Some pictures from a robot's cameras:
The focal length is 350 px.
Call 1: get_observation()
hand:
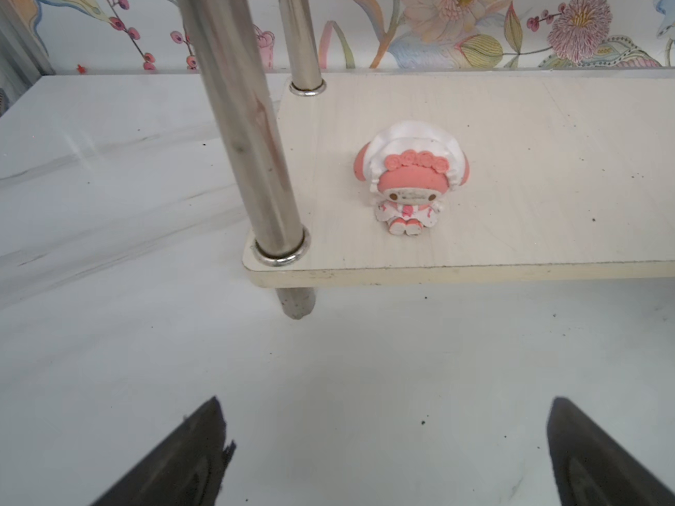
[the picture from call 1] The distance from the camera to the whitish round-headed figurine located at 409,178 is 165mm.
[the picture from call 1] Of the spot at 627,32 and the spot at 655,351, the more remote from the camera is the spot at 627,32.
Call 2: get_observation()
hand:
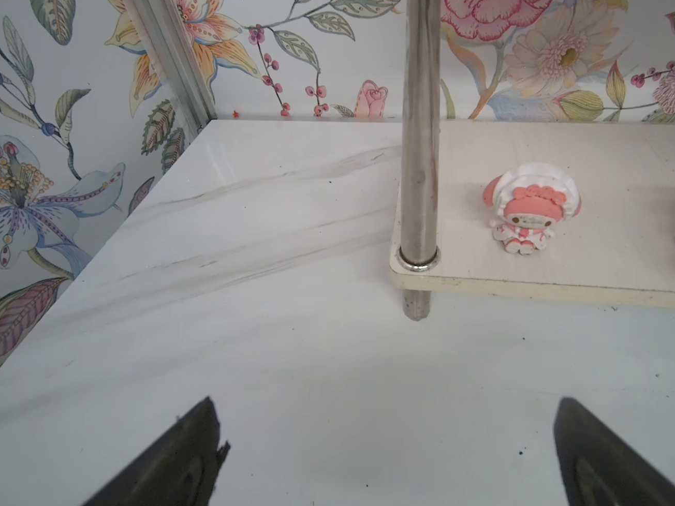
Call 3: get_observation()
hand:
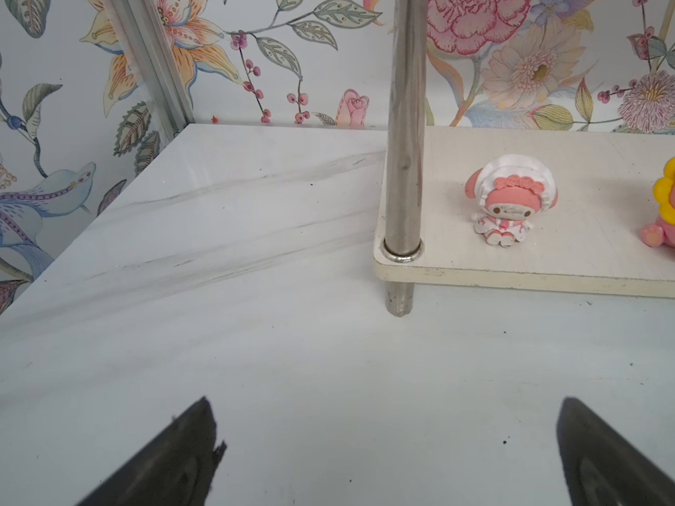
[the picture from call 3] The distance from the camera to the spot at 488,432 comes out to 223mm.
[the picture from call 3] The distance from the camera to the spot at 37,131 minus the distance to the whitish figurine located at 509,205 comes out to 198mm.
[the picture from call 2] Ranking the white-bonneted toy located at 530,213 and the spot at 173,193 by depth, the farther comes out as the spot at 173,193.
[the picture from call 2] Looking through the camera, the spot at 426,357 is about 266mm away.
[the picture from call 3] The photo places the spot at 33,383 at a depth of 289mm.
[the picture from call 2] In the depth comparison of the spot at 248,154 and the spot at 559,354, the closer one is the spot at 559,354.
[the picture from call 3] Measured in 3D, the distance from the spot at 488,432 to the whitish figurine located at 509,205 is 138mm.
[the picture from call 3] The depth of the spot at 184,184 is 444mm.
